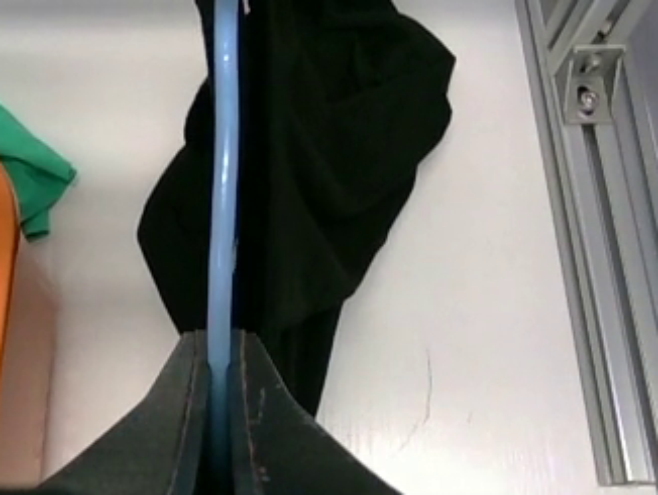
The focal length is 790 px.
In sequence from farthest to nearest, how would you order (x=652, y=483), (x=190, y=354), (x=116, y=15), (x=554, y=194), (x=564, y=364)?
1. (x=116, y=15)
2. (x=554, y=194)
3. (x=564, y=364)
4. (x=652, y=483)
5. (x=190, y=354)

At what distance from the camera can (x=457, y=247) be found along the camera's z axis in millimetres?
577

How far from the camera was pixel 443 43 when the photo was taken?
0.62 meters

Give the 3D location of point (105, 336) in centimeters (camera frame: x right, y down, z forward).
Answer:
(-15.6, 6.2, 53.6)

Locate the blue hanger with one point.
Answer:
(225, 65)

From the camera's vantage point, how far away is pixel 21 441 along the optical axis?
42.3 centimetres

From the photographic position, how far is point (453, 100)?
24.56 inches

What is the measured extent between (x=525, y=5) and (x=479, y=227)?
195 mm

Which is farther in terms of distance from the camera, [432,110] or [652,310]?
[432,110]

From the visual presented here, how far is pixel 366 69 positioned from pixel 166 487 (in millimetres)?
538

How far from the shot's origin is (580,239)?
55.5 centimetres

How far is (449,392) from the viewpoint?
21.17 inches

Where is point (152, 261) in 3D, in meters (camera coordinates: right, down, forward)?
(-0.122, 0.010, 0.531)

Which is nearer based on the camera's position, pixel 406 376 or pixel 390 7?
pixel 406 376

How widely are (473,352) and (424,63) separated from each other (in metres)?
0.21

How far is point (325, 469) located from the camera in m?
0.08

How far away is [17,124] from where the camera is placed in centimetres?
57.0

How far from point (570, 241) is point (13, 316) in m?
0.38

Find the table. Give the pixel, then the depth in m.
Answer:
[457, 338], 0.553 m
